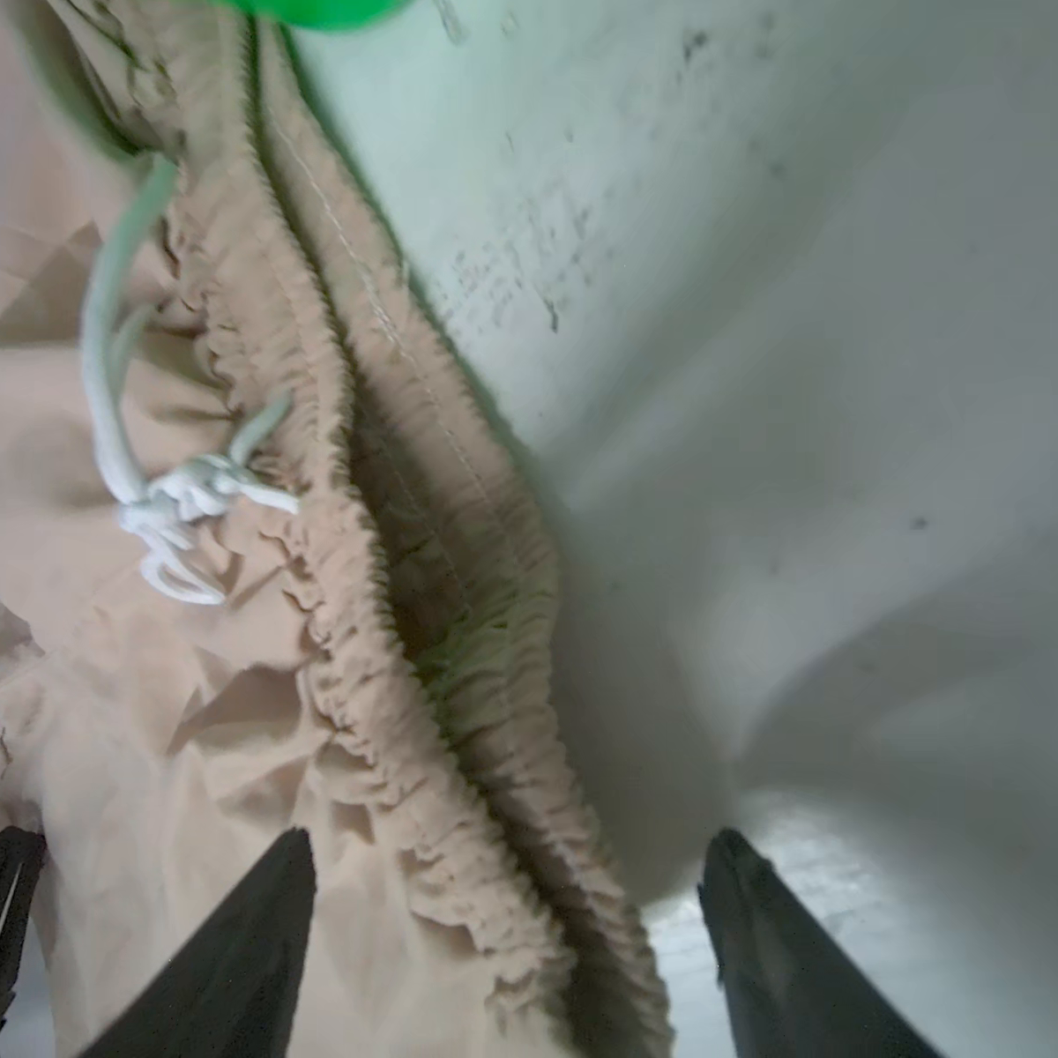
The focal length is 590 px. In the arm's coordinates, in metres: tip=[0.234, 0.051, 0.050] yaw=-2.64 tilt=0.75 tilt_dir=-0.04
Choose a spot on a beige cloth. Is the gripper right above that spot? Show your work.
Beige cloth: at (340, 703)
Going straight down, the gripper lands at: (619, 758)
Error right in the image ~ -0.057 m
Error up in the image ~ 0.006 m
Image right, in the arm's axes = (cos(yaw), sin(yaw)) = (cos(-2.64), sin(-2.64)) = (-0.877, -0.481)
Image up, in the arm's axes = (-sin(yaw), cos(yaw)) = (0.481, -0.877)
Move = error right * image right + error up * image up = -0.057 * (-0.877, -0.481) + 0.006 * (0.481, -0.877) = (0.053, 0.022) m
Target = tip + move = (0.234, 0.051) + (0.053, 0.022) = (0.287, 0.073) m
Length of the move = sqrt(0.053**2 + 0.022**2) = 0.057 m
Lined up (within 0.02 m)? 0.057 >= 0.02, so no
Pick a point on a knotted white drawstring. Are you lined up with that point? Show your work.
Knotted white drawstring: at (193, 494)
Going straight down, the gripper lands at: (619, 758)
Error right in the image ~ -0.108 m
Error up in the image ~ 0.050 m
Image right, in the arm's axes = (cos(yaw), sin(yaw)) = (cos(-2.64), sin(-2.64)) = (-0.877, -0.481)
Image up, in the arm's axes = (-sin(yaw), cos(yaw)) = (0.481, -0.877)
Move = error right * image right + error up * image up = -0.108 * (-0.877, -0.481) + 0.050 * (0.481, -0.877) = (0.119, 0.008) m
Target = tip + move = (0.234, 0.051) + (0.119, 0.008) = (0.353, 0.059) m
Length of the move = sqrt(0.119**2 + 0.008**2) = 0.119 m
Lined up (within 0.02 m)? 0.119 >= 0.02, so no
